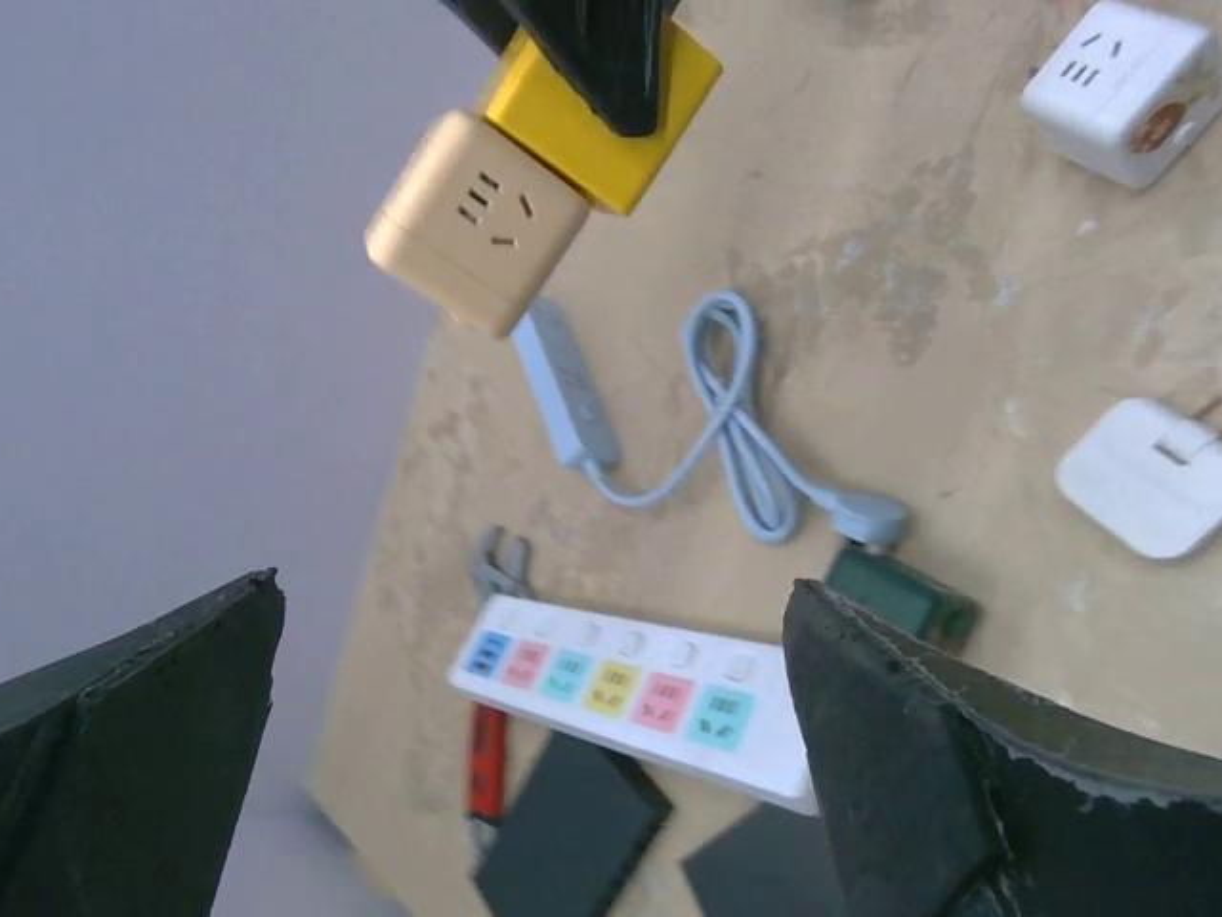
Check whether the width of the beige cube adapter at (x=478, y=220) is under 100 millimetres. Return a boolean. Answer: True
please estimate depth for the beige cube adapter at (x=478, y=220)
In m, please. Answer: Roughly 0.27 metres.
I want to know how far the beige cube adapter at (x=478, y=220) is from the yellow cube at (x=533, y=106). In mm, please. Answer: Roughly 39 millimetres.
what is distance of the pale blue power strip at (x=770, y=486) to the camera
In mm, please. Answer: Roughly 492 millimetres.
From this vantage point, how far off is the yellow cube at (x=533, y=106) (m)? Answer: Roughly 0.26 metres.
